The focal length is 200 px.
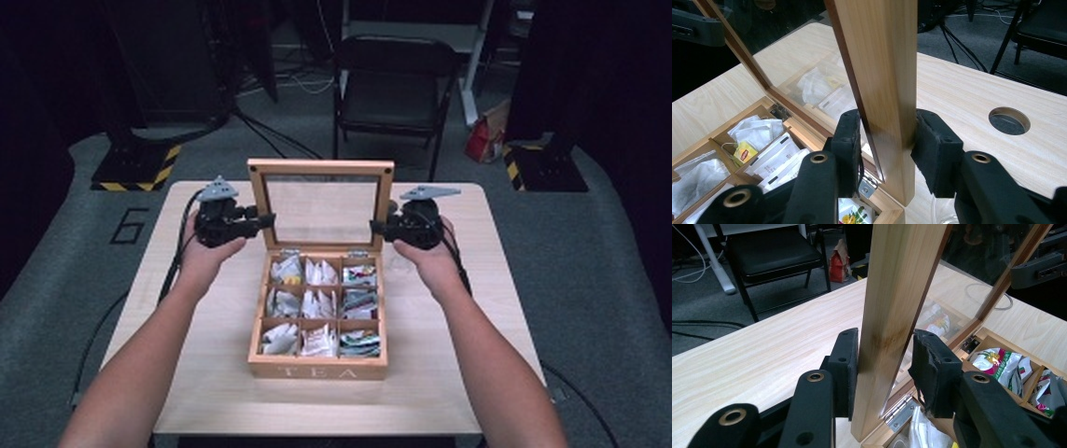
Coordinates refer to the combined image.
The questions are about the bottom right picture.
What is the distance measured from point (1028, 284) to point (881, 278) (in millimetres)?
203

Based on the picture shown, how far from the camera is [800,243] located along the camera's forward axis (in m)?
1.085

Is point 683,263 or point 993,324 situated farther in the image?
point 683,263

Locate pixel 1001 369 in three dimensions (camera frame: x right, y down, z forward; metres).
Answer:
(0.163, 0.042, 0.248)

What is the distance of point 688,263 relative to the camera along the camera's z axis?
62.71 inches

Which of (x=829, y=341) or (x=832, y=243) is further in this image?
(x=832, y=243)

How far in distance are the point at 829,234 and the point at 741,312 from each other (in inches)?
56.84

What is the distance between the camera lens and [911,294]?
0.078 m

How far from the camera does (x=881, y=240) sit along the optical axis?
6.4cm

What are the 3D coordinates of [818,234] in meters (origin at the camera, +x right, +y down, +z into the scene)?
(-0.260, -0.517, 1.027)

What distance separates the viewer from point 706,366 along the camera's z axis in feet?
0.919

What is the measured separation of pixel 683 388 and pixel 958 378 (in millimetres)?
329

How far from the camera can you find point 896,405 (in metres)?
0.184

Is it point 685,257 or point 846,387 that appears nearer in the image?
point 846,387

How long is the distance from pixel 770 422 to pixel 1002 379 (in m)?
0.259

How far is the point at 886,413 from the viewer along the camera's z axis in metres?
0.176

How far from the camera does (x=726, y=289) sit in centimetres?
135.4
